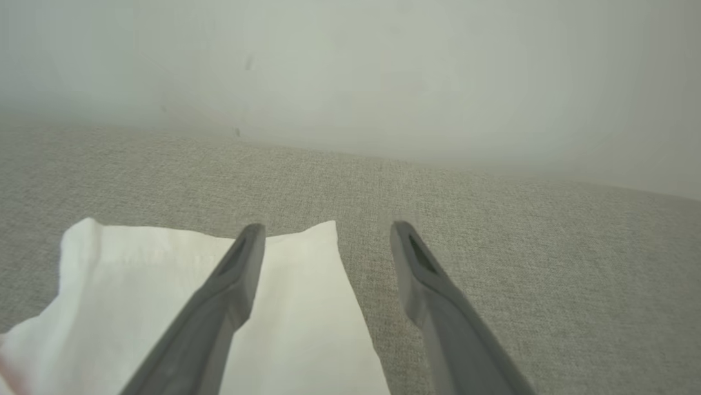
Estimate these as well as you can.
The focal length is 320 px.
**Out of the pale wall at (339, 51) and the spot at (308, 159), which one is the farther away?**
The pale wall at (339, 51)

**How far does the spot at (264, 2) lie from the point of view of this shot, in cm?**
About 30.3 centimeters

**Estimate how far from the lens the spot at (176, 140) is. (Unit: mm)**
About 221 millimeters

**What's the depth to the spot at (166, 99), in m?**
About 0.381 meters

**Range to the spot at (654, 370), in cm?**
About 11.8 centimeters

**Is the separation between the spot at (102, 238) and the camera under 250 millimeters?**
Yes

